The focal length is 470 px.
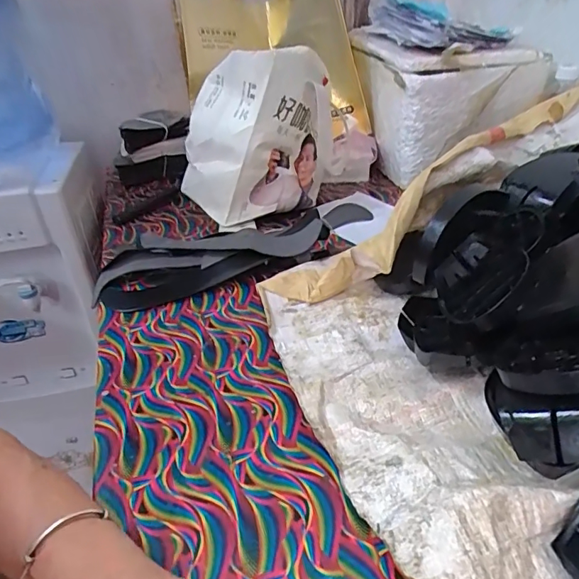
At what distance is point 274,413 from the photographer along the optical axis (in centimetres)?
42.9

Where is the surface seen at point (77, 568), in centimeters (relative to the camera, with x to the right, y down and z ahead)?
(-11.2, 14.7, 24.8)

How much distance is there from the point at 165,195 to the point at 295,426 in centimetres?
59.2

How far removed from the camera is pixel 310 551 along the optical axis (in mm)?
327

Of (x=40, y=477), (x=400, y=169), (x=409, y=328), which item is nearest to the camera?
(x=40, y=477)

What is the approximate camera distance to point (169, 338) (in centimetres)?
52.1

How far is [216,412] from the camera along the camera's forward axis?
436mm

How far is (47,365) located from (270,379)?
1.894 feet

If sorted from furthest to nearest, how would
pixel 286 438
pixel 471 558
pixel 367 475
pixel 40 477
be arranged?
1. pixel 286 438
2. pixel 367 475
3. pixel 40 477
4. pixel 471 558

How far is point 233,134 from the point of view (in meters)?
0.685

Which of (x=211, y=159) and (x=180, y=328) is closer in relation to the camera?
(x=180, y=328)

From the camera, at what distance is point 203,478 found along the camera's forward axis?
37.8cm

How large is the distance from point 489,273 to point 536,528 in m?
0.228

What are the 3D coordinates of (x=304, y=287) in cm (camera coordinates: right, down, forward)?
(1.8, -0.2, 57.3)

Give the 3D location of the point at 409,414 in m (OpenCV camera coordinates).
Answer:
(0.106, 0.111, 0.416)

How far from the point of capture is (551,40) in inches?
33.05

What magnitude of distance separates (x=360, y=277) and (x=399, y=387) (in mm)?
176

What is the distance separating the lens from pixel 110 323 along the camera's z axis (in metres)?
0.548

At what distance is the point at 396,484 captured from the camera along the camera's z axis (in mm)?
344

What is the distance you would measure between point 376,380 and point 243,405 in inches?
5.06

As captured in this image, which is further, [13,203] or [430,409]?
[13,203]

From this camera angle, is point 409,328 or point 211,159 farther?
point 211,159

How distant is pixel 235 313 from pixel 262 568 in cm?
29.1
